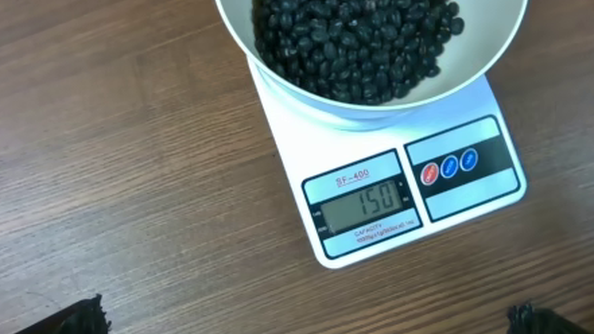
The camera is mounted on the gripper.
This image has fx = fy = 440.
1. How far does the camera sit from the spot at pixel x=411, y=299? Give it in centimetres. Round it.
29 cm
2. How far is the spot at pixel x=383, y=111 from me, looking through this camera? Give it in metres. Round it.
0.21 m
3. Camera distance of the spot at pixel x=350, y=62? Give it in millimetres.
264 mm
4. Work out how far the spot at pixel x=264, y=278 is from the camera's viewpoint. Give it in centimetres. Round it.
30 cm
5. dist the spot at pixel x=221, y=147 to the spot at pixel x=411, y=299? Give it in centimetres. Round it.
17 cm
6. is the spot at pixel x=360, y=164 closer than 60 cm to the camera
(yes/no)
yes
